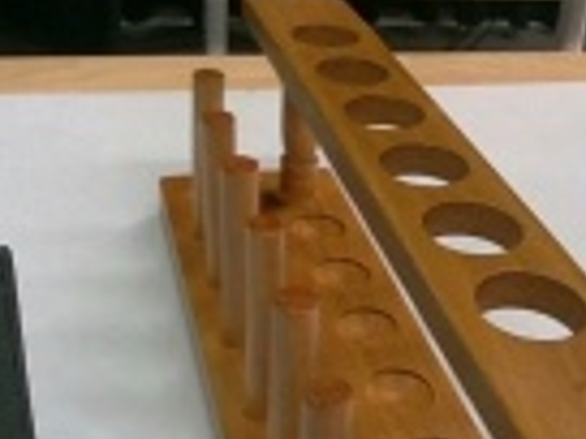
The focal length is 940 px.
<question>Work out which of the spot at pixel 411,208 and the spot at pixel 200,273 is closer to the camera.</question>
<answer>the spot at pixel 411,208</answer>
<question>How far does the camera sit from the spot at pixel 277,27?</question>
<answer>310 mm</answer>
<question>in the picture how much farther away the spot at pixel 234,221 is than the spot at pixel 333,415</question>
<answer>74 mm</answer>
